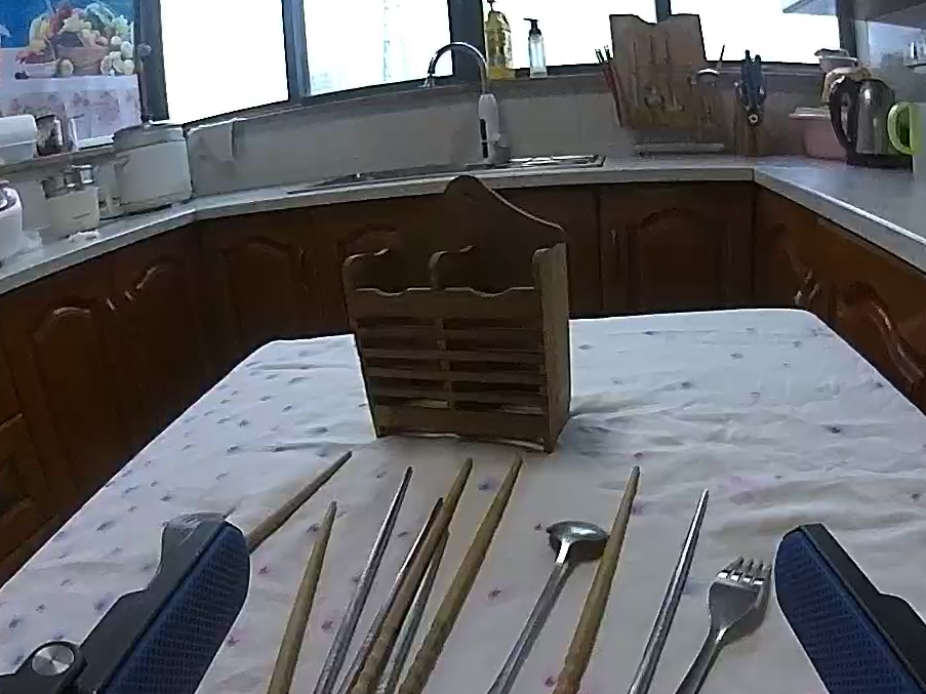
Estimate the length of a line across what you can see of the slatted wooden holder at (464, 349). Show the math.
Physical span ≈ 18.9 cm
Opposite edges: (453, 181), (458, 435)
Span in the image = √((458 − 453)² + (435 − 181)²) = 254 px
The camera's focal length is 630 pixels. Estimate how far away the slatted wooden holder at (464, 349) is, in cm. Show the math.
Distance from the camera = focal length × physical span / span in the image = 630 × 18.9 / 254 = 46.9 cm
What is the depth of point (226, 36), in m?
2.082
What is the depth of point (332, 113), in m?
1.974
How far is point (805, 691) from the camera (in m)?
0.215
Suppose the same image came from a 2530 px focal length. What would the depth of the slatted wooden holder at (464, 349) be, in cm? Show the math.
Distance from the camera = focal length × physical span / span in the image = 2530 × 18.9 / 254 = 188.3 cm
